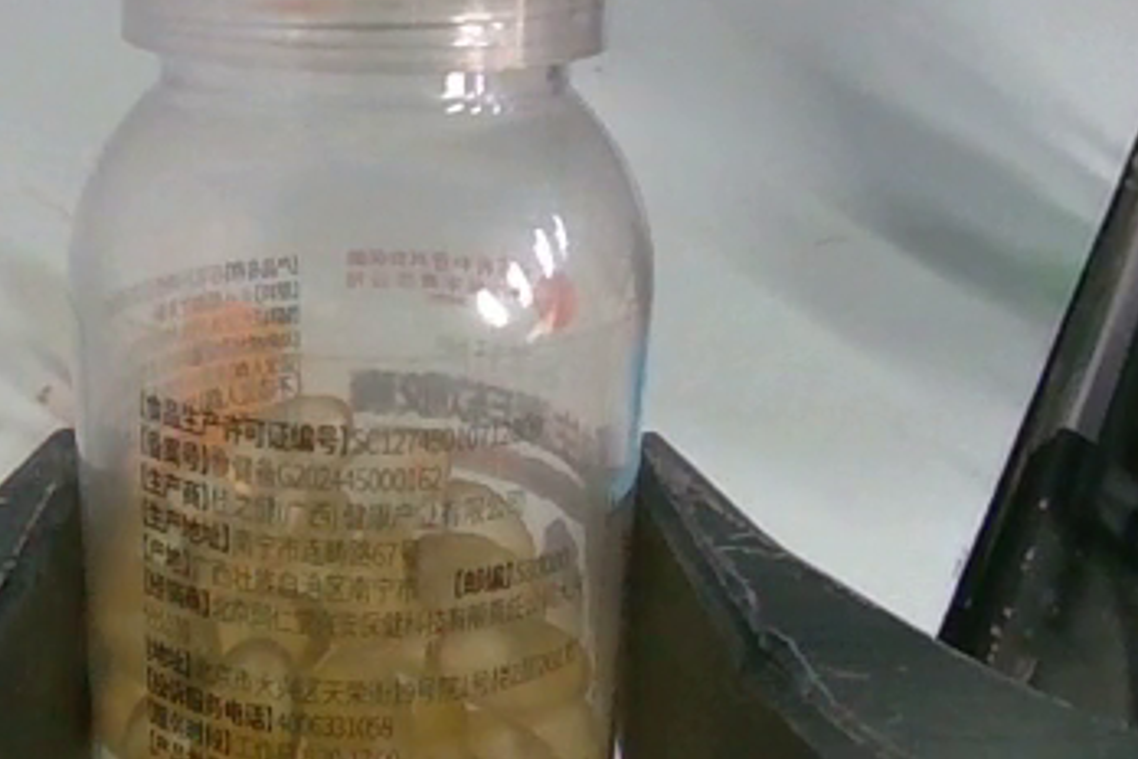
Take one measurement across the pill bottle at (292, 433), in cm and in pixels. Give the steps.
Physical size: about 4.5 cm
Edges: (80, 433), (636, 433)
Size in pixels = 636 - 80 = 556 px
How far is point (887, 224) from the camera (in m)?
0.469
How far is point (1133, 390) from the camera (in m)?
0.445
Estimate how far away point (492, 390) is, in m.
0.104
